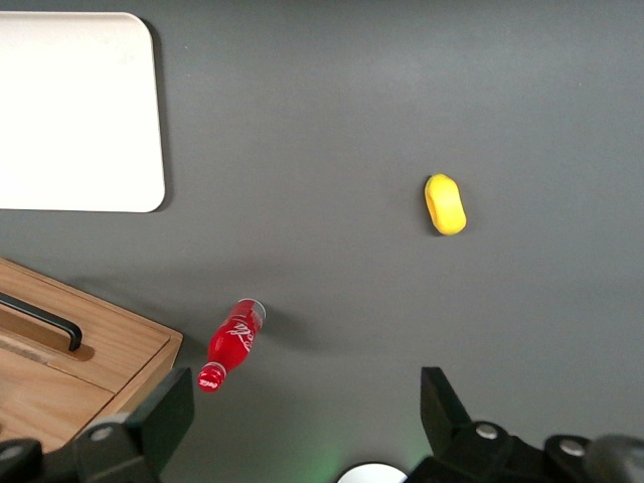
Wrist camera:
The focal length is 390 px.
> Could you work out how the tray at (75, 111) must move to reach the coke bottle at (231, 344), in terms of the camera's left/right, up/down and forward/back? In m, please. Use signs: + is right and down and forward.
(0.234, 0.316, -0.050)
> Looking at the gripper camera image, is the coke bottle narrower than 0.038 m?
no
